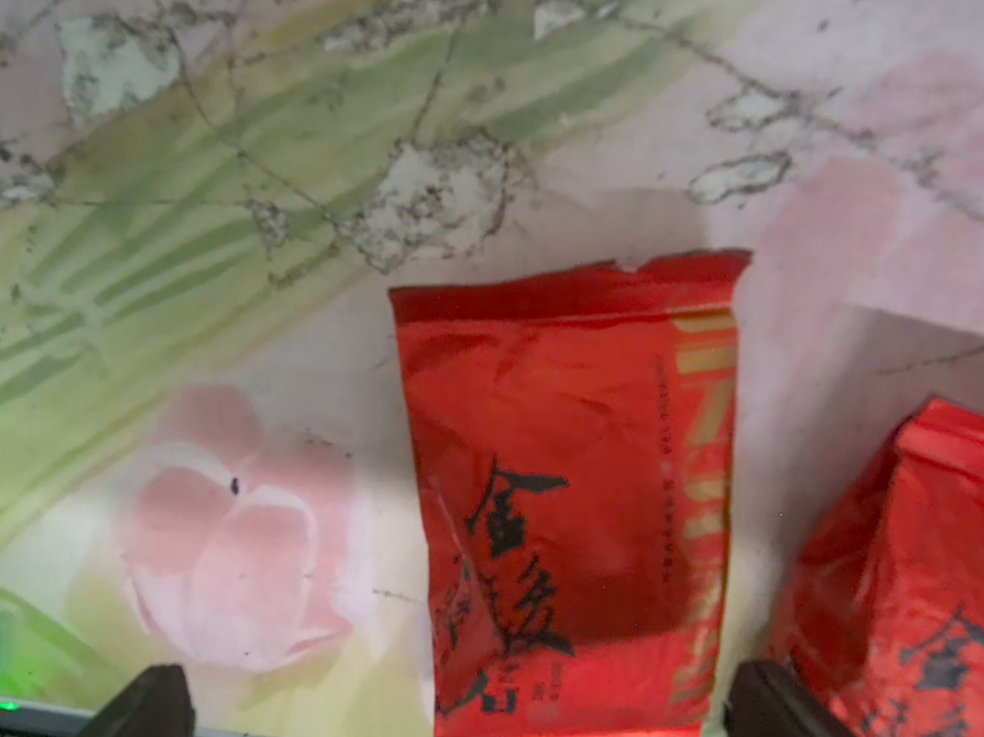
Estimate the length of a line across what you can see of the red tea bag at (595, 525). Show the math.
Real size ≈ 5.1 cm
Endpoints: (428, 541), (726, 513)
Apparent size = √((726 − 428)² + (541 − 513)²) = 299 px
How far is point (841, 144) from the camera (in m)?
0.095
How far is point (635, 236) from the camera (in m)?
0.102
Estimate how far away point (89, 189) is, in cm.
10.1
